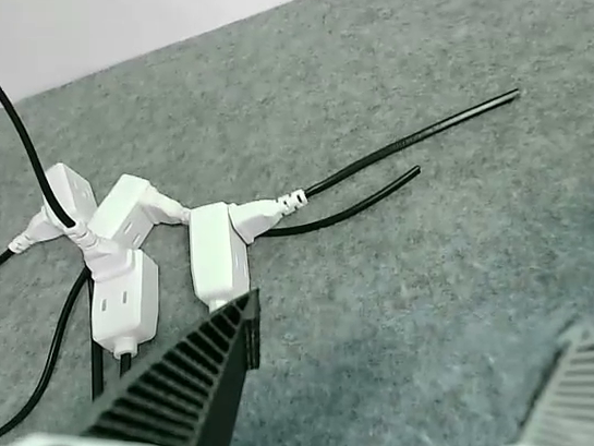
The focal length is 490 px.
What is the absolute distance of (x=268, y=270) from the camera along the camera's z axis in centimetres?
24.9

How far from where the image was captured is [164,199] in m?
0.280

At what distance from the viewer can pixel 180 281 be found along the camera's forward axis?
0.265 m

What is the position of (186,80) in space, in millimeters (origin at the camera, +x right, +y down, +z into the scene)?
(-88, -114, 393)

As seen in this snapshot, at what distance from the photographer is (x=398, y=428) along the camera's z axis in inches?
7.30

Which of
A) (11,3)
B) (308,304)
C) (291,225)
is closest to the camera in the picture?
(308,304)

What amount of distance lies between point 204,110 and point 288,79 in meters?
0.065

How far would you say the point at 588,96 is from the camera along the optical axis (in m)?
0.254

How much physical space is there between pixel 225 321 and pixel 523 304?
136mm

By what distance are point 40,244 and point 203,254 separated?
15.8 centimetres

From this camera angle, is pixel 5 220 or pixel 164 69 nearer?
pixel 5 220

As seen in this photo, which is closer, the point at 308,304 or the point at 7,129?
the point at 308,304

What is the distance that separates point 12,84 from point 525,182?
45.8 cm

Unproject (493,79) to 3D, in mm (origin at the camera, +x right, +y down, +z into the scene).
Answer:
(110, -80, 283)

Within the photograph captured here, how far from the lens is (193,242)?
9.24 inches

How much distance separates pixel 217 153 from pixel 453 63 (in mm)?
156

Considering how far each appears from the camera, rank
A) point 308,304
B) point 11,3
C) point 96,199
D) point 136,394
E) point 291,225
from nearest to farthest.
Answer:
point 136,394
point 308,304
point 291,225
point 96,199
point 11,3

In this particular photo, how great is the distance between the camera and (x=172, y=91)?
39.0 cm

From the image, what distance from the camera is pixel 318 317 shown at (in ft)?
0.735

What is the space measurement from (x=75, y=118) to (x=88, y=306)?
207 mm

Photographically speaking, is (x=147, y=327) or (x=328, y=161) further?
(x=328, y=161)

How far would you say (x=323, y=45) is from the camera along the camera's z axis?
35.9 centimetres

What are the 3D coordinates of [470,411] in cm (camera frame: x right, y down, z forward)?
(6.3, 6.9, 18.2)
